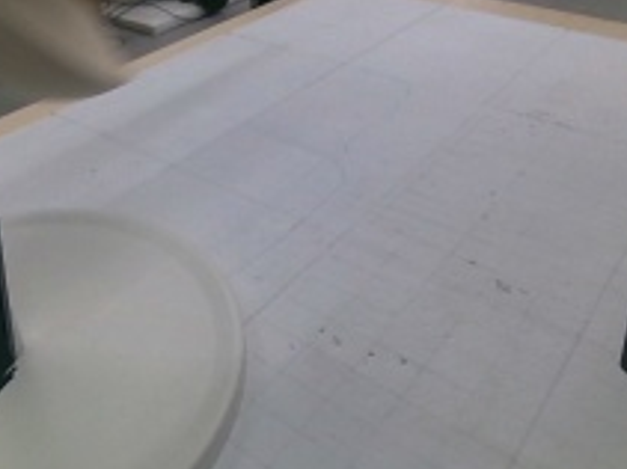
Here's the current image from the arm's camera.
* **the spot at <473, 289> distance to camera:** 329mm
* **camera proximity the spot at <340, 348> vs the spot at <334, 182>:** the spot at <340, 348>
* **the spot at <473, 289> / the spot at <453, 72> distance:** 261mm
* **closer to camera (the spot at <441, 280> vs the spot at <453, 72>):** the spot at <441, 280>
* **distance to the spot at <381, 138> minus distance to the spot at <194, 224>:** 82mm
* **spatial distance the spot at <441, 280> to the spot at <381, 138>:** 145mm
